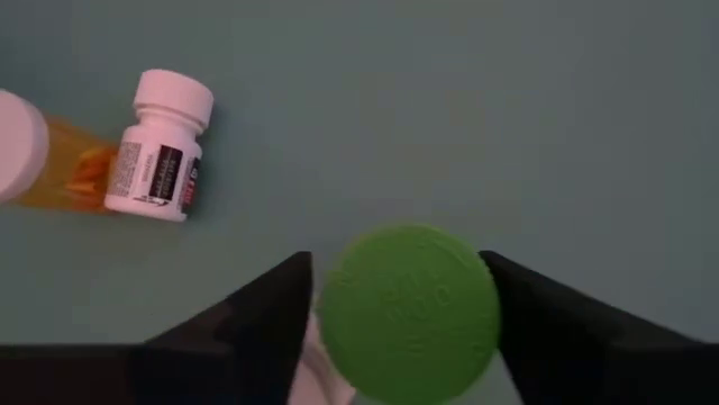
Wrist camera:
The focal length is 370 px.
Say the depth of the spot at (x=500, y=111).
7.8in
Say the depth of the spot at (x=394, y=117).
7.9in
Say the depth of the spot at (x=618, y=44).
7.9in
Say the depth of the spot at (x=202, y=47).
8.3in
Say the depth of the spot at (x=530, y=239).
7.5in
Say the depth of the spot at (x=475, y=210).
7.6in
